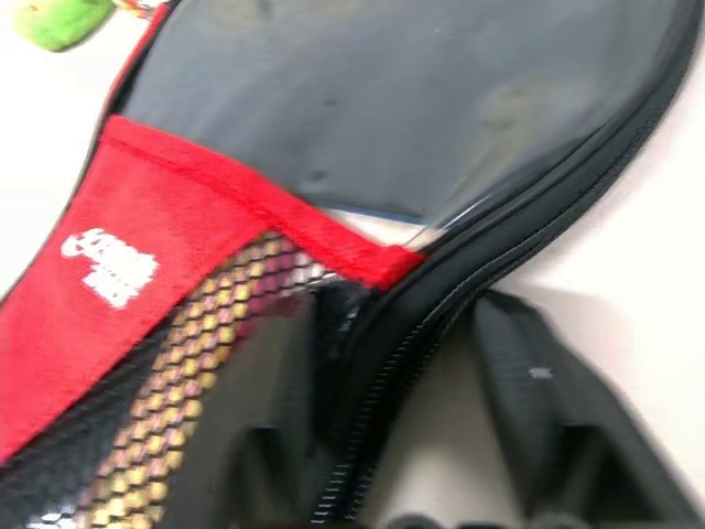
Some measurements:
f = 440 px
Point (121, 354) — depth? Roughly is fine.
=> 112 mm
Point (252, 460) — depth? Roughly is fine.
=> 63 mm
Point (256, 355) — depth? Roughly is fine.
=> 76 mm
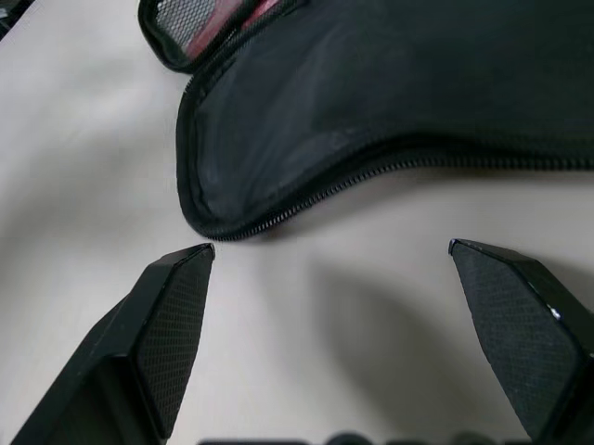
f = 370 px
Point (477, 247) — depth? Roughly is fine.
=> 90 mm
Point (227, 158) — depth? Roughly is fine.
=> 166 mm
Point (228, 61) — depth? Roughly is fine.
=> 198 mm
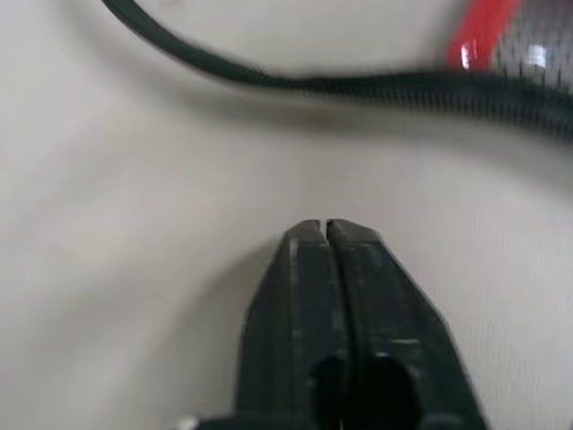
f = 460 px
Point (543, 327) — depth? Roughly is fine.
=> 97 mm
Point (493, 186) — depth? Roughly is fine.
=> 109 mm
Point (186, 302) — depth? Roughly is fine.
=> 99 mm
